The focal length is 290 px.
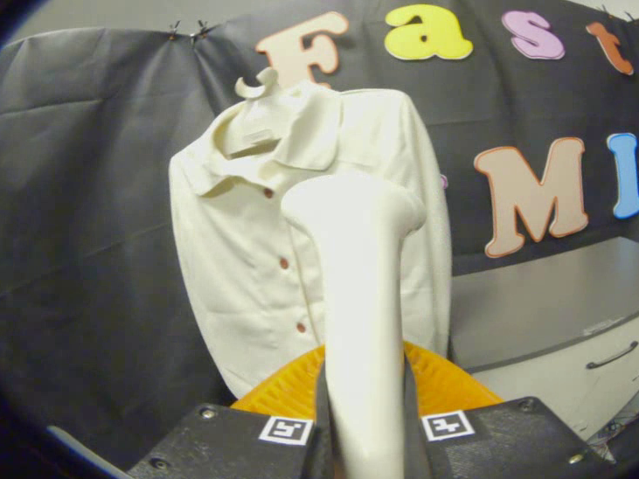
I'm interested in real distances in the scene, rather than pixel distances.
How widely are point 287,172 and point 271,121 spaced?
94 mm

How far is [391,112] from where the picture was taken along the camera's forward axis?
0.309 metres

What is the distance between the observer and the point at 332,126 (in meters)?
0.325

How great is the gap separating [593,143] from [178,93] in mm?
1165

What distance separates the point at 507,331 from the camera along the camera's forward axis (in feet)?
1.056

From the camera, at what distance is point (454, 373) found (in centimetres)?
9.5

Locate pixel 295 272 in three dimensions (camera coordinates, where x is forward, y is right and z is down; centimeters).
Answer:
(35.9, -3.1, 4.7)

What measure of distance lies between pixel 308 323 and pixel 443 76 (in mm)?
693

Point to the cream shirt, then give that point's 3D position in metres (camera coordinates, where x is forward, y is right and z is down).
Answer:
(240,252), at (0.380, -0.108, 0.020)

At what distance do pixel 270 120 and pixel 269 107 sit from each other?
0.028m

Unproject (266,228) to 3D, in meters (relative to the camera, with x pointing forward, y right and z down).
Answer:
(0.365, -0.069, -0.016)

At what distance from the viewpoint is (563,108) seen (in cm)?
47.6

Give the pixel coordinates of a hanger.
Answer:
(258,99)

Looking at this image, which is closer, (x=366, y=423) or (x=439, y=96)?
(x=366, y=423)

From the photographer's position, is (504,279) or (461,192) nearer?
(504,279)

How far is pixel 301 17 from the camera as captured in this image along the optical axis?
1.887 feet

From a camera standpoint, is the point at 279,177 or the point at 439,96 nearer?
the point at 279,177

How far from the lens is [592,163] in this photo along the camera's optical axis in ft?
1.606

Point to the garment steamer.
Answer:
[356, 322]

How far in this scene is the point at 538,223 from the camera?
1.913ft
